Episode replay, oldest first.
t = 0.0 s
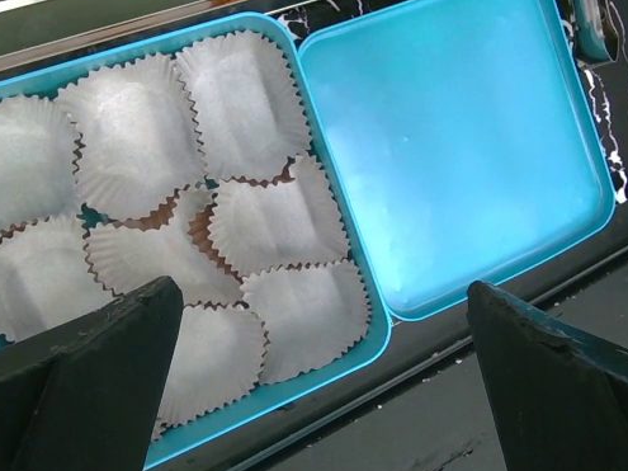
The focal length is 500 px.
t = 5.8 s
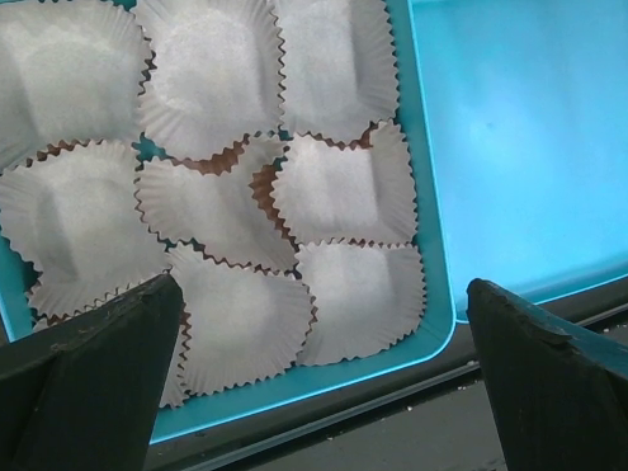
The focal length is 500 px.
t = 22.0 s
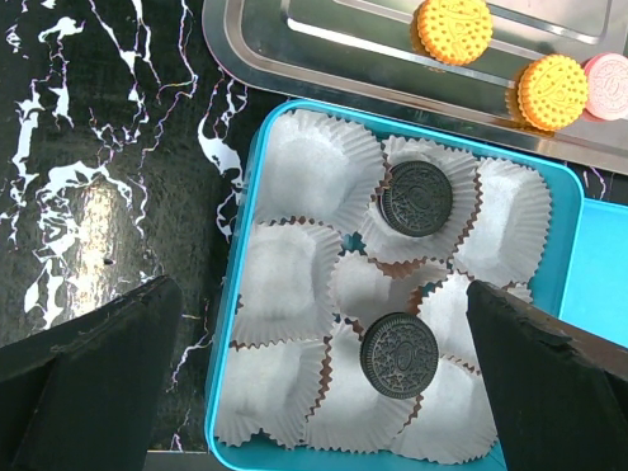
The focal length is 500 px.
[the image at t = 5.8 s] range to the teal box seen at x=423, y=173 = 23.3cm.
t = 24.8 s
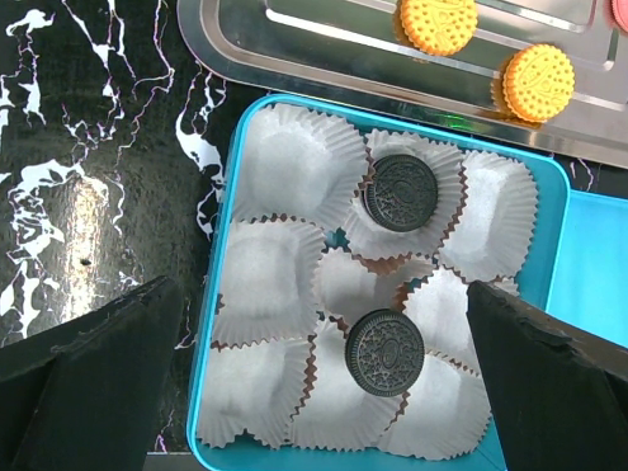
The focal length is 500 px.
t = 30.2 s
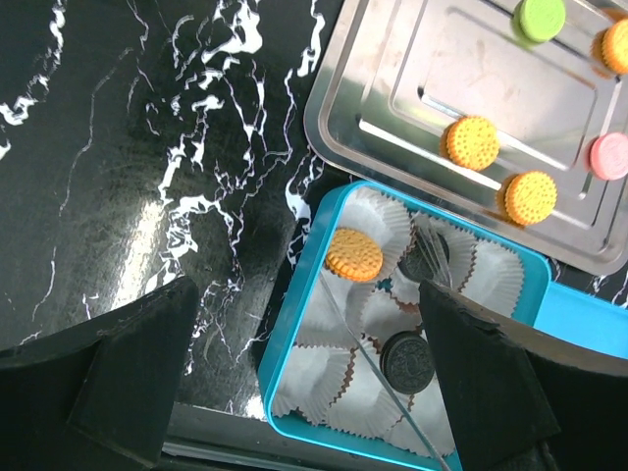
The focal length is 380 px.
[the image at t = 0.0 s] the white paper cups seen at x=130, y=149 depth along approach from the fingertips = 11.6cm.
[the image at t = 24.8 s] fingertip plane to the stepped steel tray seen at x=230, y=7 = 18.6cm.
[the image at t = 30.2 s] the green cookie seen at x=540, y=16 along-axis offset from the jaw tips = 29.4cm.
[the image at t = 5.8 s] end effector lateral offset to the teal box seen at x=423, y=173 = Right by 4.4cm.
